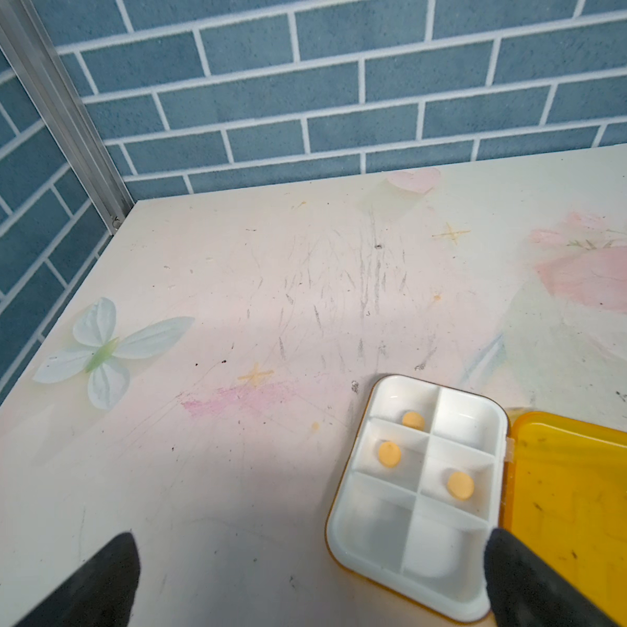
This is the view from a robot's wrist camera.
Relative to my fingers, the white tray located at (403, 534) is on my right.
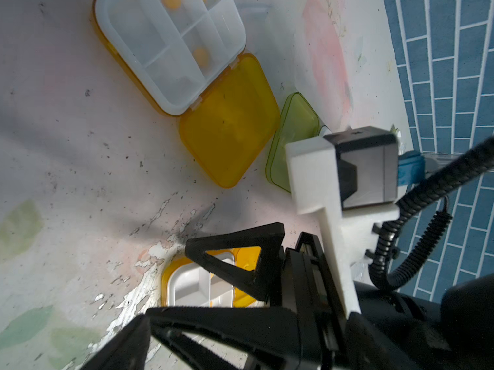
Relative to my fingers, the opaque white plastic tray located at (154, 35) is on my left.
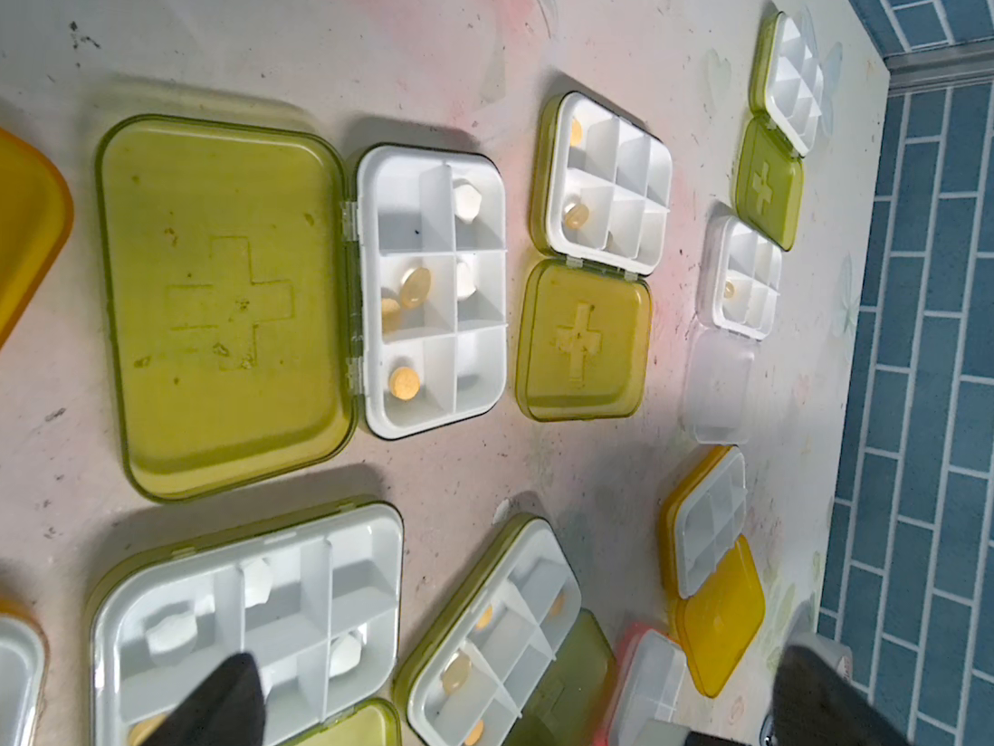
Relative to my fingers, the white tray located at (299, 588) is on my left.
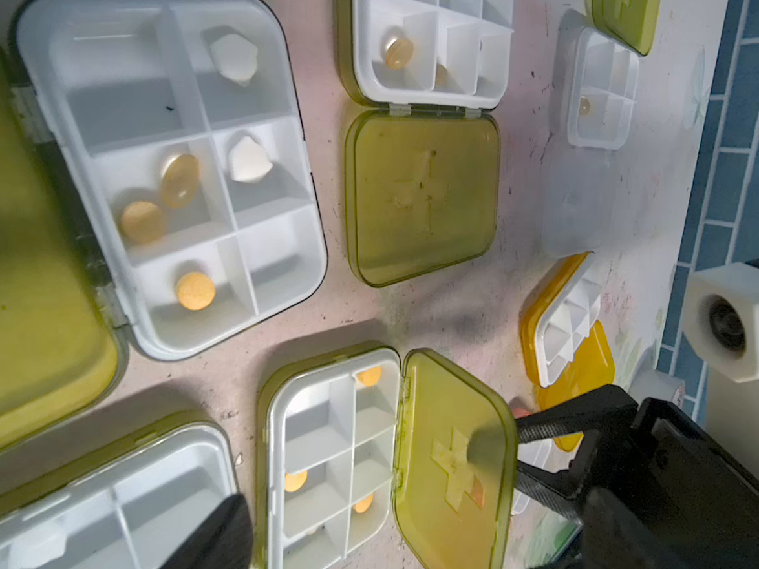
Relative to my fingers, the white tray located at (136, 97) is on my left.
